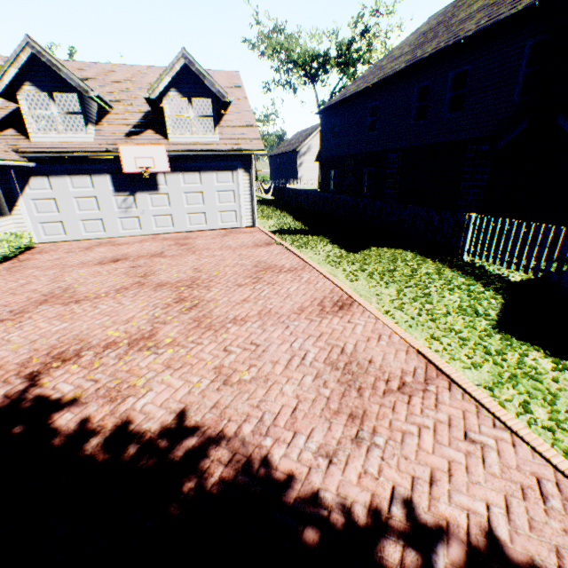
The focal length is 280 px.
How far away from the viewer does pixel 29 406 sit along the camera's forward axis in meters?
3.87

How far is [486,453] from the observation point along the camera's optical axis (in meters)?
3.29

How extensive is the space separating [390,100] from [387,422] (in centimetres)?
1686

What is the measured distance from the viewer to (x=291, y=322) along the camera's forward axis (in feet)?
18.9

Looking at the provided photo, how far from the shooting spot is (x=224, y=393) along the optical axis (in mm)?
4074

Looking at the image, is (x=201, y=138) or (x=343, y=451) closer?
(x=343, y=451)

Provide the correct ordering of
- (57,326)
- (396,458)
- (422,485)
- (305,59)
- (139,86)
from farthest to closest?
(305,59) > (139,86) > (57,326) > (396,458) > (422,485)

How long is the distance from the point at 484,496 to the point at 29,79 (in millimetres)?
16613

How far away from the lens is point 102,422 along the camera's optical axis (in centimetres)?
364

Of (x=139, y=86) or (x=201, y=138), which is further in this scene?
(x=139, y=86)

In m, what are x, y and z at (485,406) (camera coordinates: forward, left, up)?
(3.81, -2.71, -1.65)

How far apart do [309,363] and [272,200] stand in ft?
82.9

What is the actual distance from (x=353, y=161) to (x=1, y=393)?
20.2 meters

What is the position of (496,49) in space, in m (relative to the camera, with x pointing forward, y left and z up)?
(9.84, -7.36, 8.13)

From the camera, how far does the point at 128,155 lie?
1143 centimetres

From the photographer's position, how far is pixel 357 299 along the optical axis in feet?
21.5

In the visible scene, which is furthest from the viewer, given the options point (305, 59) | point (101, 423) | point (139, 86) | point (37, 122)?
point (305, 59)

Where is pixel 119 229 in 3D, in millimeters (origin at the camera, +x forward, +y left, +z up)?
(12711, 7368, 2443)

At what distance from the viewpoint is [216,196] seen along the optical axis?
13406 millimetres

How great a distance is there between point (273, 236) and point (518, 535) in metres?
10.9

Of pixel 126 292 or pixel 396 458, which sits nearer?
pixel 396 458

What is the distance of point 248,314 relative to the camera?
606cm

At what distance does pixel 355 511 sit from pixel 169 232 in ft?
43.8
